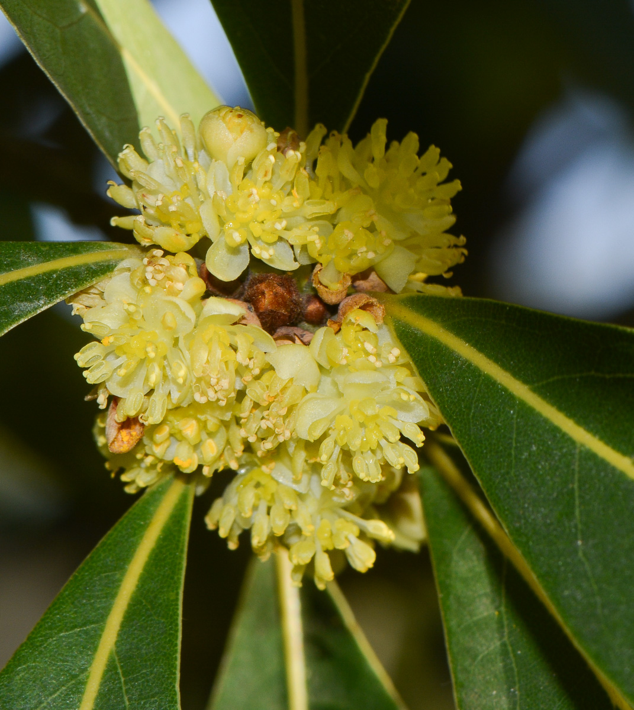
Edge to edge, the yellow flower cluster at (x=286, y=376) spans 26 mm.
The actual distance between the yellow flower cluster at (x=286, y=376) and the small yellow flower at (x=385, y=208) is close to 13 mm.
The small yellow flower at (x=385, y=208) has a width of 11 mm.
